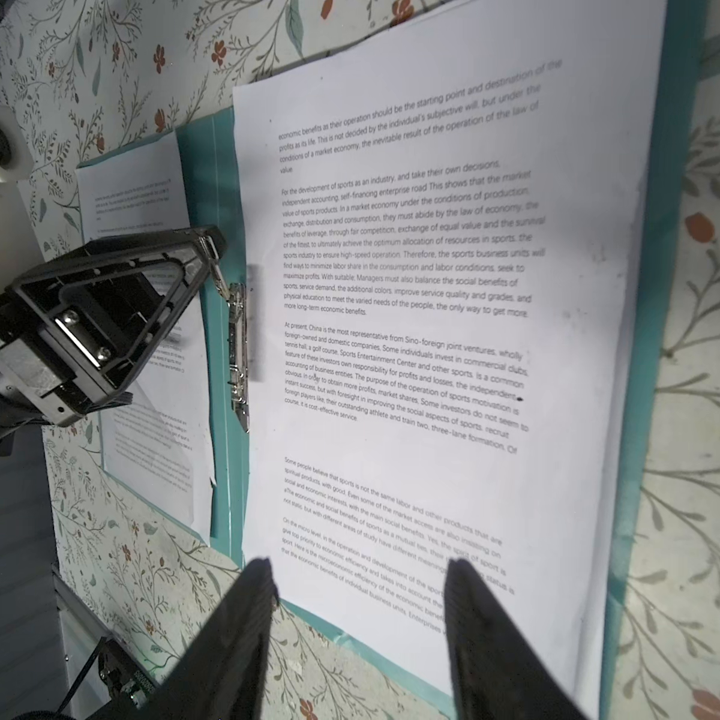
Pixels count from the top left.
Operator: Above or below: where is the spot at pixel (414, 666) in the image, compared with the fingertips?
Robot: below
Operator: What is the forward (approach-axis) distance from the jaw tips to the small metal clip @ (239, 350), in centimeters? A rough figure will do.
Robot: about 18 centimeters
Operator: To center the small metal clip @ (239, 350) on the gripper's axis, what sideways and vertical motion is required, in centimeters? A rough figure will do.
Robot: left by 8 centimeters and down by 3 centimeters
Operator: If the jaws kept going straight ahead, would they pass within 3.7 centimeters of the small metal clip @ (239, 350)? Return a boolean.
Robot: false
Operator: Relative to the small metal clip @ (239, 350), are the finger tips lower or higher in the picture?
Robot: lower
